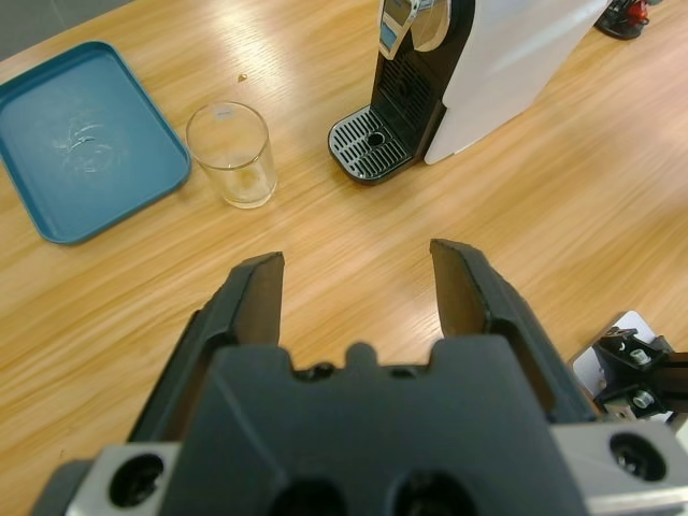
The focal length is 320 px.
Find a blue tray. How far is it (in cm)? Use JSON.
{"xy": [74, 139], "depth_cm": 35.8}
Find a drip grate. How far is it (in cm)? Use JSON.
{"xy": [371, 146], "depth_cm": 36.3}
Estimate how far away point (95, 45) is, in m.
0.38
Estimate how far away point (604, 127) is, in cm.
42.8
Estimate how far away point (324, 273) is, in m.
0.35
